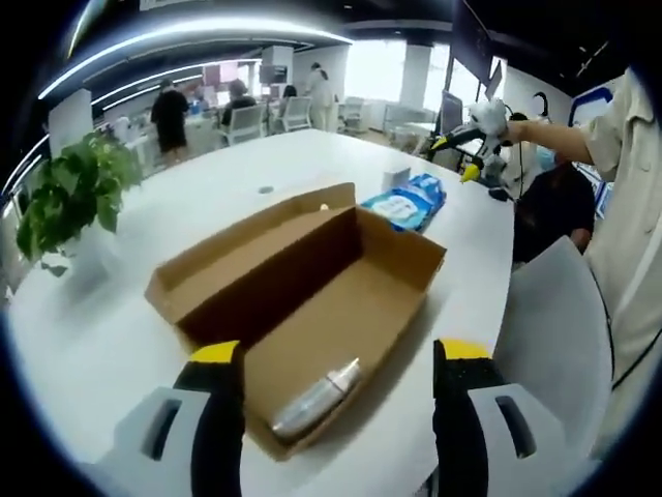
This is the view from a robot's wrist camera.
The camera sees the blue soft pack at pixel [409, 202] at a depth of 46 cm.
Between the spot at [435, 258] and the spot at [237, 244], the object deeper in the scene is the spot at [237, 244].
Looking through the camera, the spot at [429, 113] is about 380 cm away.
